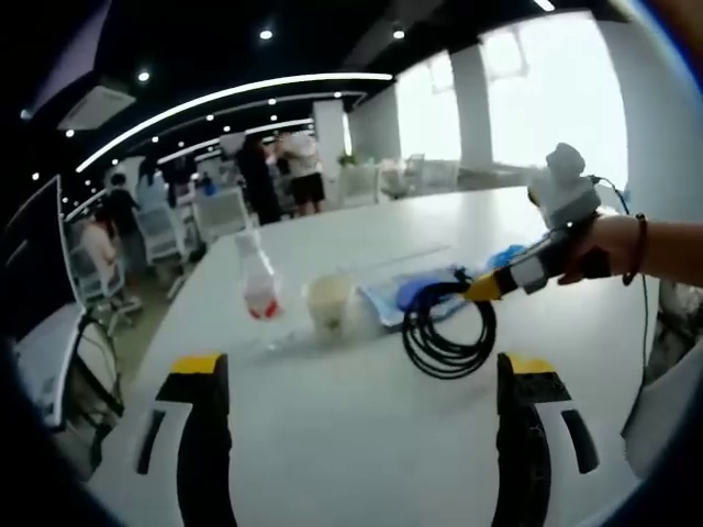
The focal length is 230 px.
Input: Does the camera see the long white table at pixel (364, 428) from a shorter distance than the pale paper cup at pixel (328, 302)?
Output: yes
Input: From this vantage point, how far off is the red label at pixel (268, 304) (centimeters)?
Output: 27.4 centimeters
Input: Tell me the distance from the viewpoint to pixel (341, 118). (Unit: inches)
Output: 194.2 inches
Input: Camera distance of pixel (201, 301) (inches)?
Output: 17.4 inches
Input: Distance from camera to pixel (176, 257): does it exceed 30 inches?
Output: yes
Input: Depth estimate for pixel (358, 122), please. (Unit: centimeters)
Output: 545.5 centimeters
